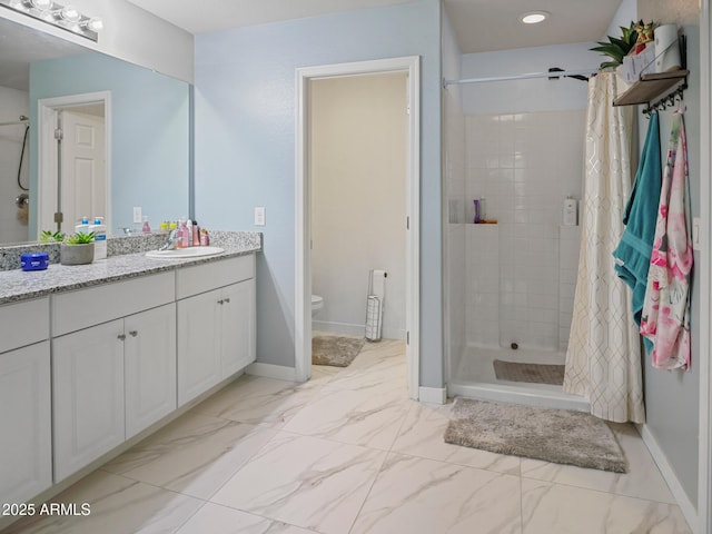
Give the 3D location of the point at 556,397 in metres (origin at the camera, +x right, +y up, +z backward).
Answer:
(1.18, -0.77, -2.68)

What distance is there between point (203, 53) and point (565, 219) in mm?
3015

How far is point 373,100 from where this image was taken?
4148 mm

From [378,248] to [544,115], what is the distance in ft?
5.84

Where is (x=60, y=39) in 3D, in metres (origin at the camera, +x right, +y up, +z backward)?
(-1.54, 1.18, -2.38)

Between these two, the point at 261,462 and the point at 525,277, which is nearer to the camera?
the point at 261,462

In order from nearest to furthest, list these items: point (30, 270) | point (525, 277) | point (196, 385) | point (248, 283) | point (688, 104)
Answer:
point (688, 104) → point (30, 270) → point (196, 385) → point (248, 283) → point (525, 277)

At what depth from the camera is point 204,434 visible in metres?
2.40

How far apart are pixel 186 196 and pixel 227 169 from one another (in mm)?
363

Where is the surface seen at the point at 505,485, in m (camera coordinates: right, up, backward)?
(0.64, -0.93, -1.94)

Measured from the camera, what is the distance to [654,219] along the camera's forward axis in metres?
1.94

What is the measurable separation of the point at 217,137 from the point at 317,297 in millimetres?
1573

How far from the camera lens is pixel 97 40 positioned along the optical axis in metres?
2.56

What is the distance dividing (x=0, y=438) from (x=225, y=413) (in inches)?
49.5

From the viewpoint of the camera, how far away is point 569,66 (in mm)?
3609

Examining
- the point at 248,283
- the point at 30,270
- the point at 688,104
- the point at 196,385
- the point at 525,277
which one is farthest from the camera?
the point at 525,277

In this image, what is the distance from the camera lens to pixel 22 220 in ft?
7.40

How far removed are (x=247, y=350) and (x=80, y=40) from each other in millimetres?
2045

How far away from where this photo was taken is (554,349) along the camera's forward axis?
3.78 metres

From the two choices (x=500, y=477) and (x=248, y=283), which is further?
(x=248, y=283)

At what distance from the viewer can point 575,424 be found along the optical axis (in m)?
2.46

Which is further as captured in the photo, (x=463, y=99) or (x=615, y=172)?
(x=463, y=99)

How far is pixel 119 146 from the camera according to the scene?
9.11ft
